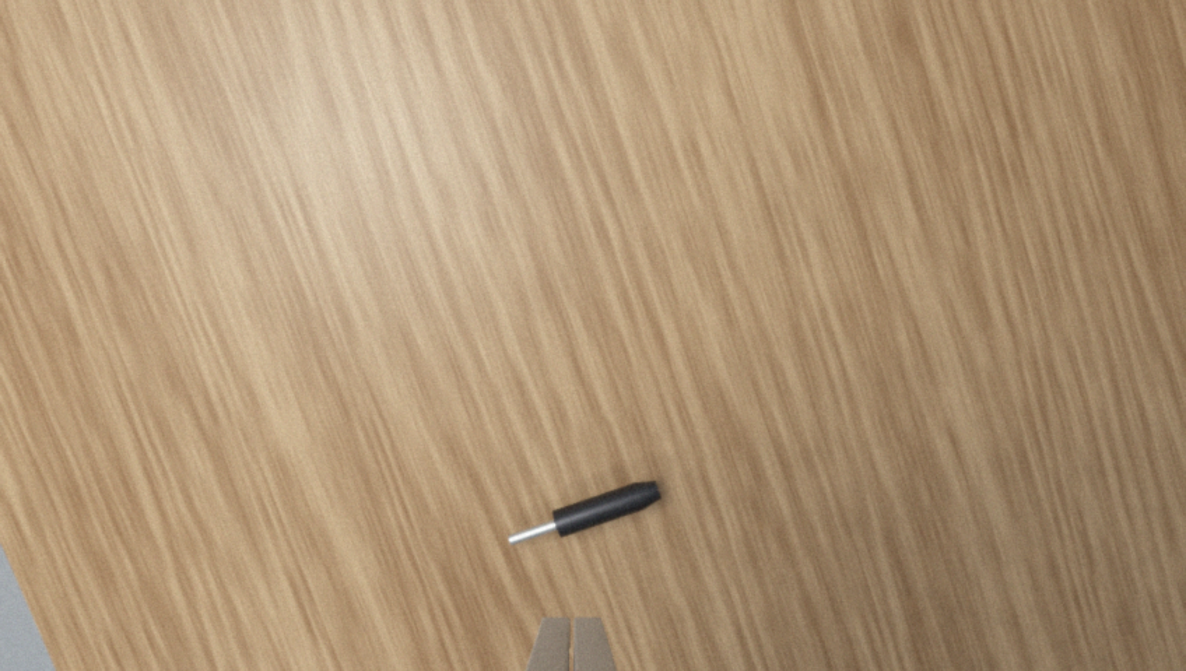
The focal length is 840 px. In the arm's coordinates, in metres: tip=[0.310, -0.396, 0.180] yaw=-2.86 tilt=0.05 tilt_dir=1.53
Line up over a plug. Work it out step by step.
Plug: pixel (593, 510)
Where the gripper would land: (579, 463)
Offset right in the picture ≈ 0.005 m
Offset up in the picture ≈ -0.014 m
Picture right, in the arm's axes = (cos(yaw), sin(yaw)) = (cos(-2.86), sin(-2.86)) = (-0.961, -0.278)
Picture up, in the arm's axes = (-sin(yaw), cos(yaw)) = (0.278, -0.961)
Move = offset right * picture right + offset up * picture up = 0.005 * (-0.961, -0.278) + (-0.014) * (0.278, -0.961) = (-0.009, 0.012) m
Target = tip + move = (0.310, -0.396) + (-0.009, 0.012) = (0.301, -0.384) m
Distance to move = sqrt((-0.009)^2 + 0.012^2) = 0.015 m
Lined up before the move (within 0.02 m)? 0.015 < 0.02, so yes
